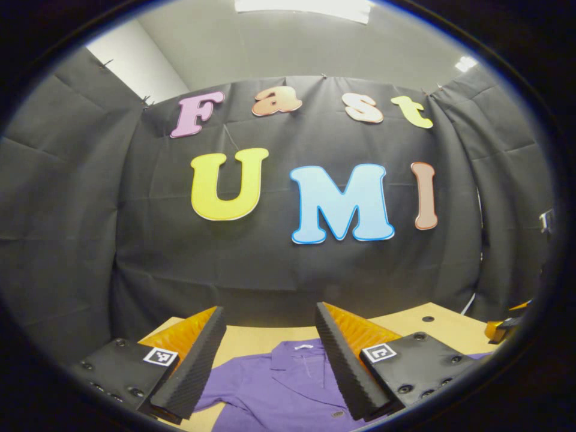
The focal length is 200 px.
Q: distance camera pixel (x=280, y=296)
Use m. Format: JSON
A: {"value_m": 0.66}
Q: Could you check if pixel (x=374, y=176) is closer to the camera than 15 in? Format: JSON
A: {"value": false}
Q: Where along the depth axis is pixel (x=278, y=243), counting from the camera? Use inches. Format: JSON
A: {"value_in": 27}
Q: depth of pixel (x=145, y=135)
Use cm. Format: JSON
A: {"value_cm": 89}
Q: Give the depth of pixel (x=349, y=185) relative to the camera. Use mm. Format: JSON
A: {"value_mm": 696}
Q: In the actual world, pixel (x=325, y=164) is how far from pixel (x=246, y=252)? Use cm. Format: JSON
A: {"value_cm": 50}
